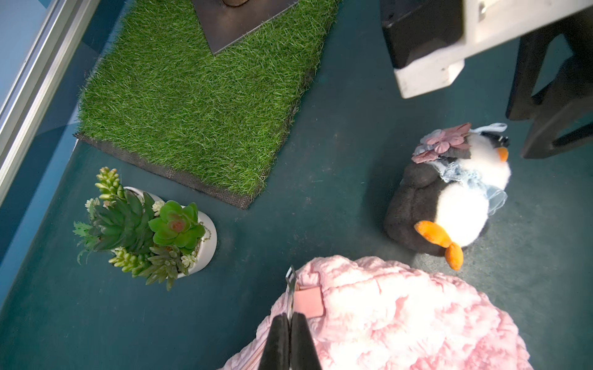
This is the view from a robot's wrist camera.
How long is it, the penguin plush at (449, 193), in cm? Tell me briefly. around 11.3 centimetres
Range to the penguin plush at (449, 193), in cm? Answer in a sentence. The penguin plush at (449, 193) sits about 16.6 centimetres away.
